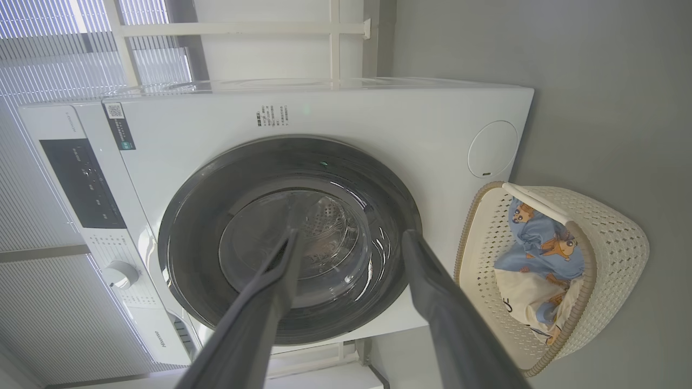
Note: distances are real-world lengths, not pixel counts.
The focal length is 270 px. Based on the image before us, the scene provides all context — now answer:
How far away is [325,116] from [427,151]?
0.193 m

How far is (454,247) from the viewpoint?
0.598 meters

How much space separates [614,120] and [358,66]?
1116 millimetres

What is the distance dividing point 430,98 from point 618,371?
0.520 m

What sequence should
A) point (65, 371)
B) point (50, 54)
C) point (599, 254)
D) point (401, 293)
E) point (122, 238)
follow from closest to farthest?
point (599, 254)
point (122, 238)
point (401, 293)
point (50, 54)
point (65, 371)

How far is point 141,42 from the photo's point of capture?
1.068m

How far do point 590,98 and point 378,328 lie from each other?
0.629 metres

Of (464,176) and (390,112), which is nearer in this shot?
(390,112)

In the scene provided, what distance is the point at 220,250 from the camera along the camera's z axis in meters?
0.488

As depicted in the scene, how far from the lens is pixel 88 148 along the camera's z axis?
377 millimetres

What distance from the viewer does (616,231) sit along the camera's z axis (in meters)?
0.318

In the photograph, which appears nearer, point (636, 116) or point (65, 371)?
point (636, 116)

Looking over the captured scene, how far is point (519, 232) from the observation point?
1.322 feet

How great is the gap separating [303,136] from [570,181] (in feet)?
1.474

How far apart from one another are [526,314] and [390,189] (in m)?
0.304

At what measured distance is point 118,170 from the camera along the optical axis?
0.397 meters

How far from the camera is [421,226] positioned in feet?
1.664

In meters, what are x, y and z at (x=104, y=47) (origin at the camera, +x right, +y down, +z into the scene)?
(-0.987, -0.690, 1.055)

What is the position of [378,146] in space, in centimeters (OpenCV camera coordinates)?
(5.8, -11.6, 45.3)

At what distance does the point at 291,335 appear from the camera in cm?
60.1

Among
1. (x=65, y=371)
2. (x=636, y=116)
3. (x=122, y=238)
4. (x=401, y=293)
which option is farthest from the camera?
(x=65, y=371)

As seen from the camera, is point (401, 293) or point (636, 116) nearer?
point (636, 116)

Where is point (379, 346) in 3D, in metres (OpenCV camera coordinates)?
(0.240, 0.881, 1.773)
